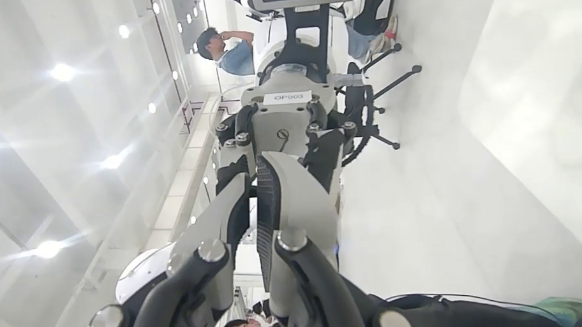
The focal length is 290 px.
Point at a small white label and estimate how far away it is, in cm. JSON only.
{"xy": [273, 98], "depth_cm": 21.3}
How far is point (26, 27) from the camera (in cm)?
369.5
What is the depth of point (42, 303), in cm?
392.0
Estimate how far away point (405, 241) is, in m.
2.233
